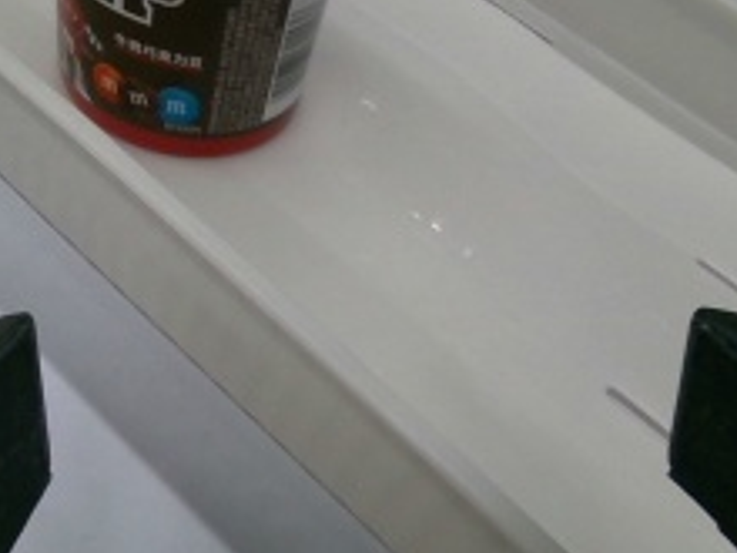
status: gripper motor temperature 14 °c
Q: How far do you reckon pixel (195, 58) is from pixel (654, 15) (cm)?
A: 16.8 centimetres.
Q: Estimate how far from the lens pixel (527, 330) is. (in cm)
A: 18.2 centimetres.
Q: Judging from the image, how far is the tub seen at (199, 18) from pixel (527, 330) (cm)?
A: 10.5 centimetres.
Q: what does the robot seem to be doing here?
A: maybe reaching for the candy container, but it's not certain
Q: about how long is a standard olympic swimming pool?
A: 50 metres
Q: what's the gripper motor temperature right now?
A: the gripper motor is at 14 °c.
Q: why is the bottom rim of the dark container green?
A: it's not green, it's red
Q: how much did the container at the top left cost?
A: can't tell from the photo
